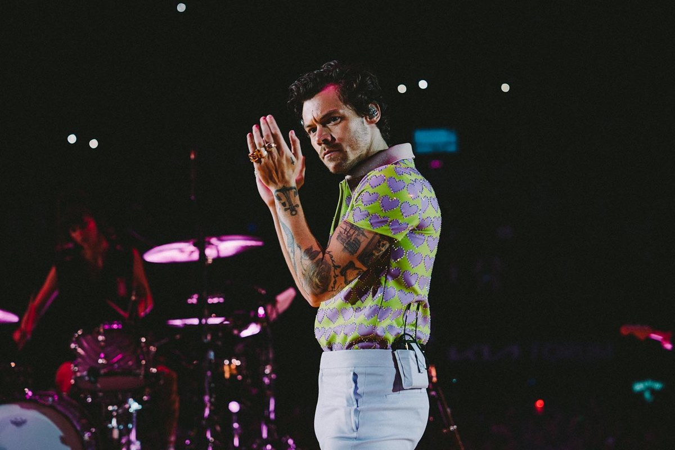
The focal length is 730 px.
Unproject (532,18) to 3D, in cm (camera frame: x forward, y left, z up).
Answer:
(554, -149, 157)

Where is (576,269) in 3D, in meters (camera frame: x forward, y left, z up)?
(8.36, -2.75, -0.51)

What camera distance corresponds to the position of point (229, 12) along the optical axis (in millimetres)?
5539

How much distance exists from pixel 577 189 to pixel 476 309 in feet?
5.76

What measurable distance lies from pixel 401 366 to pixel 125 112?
17.1 feet

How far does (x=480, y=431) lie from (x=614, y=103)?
3.54 meters

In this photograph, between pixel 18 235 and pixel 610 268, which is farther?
pixel 610 268

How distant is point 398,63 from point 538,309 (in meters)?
3.74

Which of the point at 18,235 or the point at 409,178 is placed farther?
the point at 18,235

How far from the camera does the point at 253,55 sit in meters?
5.90

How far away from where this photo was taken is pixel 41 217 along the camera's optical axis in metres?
7.09

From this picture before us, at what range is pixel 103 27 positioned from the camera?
5.53 meters

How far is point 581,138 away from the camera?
7.47 m

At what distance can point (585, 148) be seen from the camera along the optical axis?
25.0 ft

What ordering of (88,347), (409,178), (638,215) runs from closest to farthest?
(409,178) < (88,347) < (638,215)

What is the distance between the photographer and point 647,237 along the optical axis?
8086 millimetres

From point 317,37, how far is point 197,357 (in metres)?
2.64

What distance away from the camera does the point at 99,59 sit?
5.81 m

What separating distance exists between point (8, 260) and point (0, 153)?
103cm

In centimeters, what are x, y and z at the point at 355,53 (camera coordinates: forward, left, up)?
(582, -15, 137)

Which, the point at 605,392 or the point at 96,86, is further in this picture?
the point at 605,392

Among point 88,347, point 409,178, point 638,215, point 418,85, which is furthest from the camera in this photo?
point 638,215

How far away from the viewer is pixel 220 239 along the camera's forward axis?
540cm
